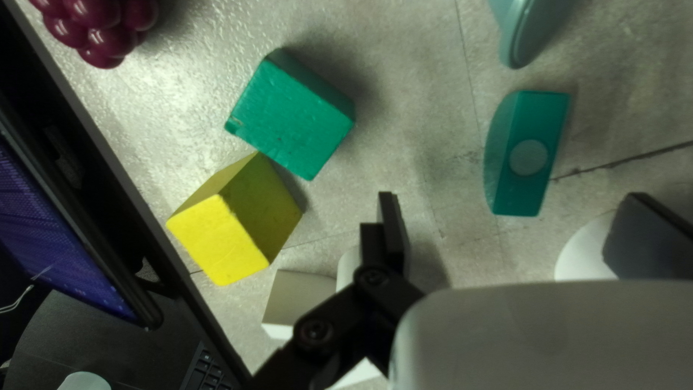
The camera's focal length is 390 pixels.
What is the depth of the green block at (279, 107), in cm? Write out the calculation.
True size ≈ 4.0 cm
Endpoints: (247, 85), (336, 147)
Apparent size = sqrt((336 - 247)^2 + (147 - 85)^2) = 108 px
Distance from the camera = focal length * true size / apparent size = 390 * 4.0 / 108 = 14.4 cm
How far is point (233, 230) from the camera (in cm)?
16.2
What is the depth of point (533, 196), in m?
0.161
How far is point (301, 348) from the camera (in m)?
0.093
